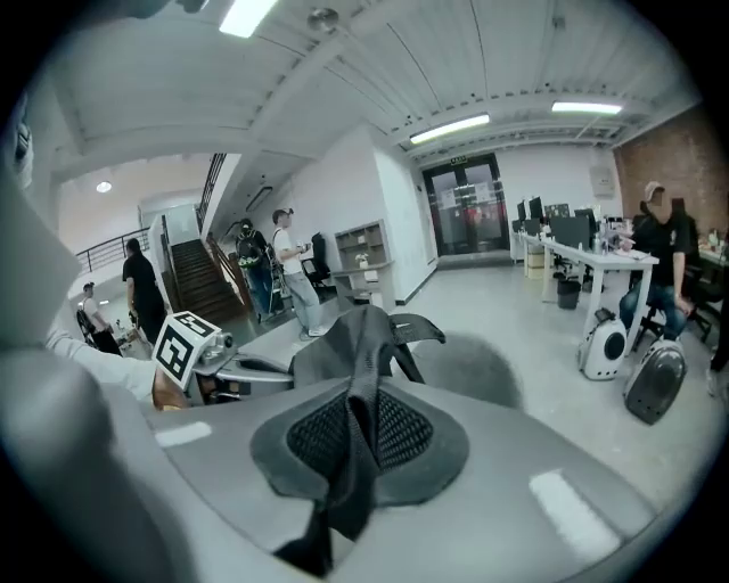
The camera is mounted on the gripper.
the spot at pixel [471, 274] depth value (feet) = 10.9
distance from camera to the spot at pixel [211, 312] (feet) = 10.1
the spot at pixel [485, 359] distance to camera (feet) = 4.0
the spot at pixel [297, 337] camera range (feet) = 7.5
the spot at pixel [414, 267] camera range (feet) = 9.8
shallower of the spot at pixel [473, 208] and the spot at pixel [219, 232] = spot at pixel [473, 208]
dist the spot at pixel [485, 359] to the spot at pixel [471, 274] (feet) = 8.6
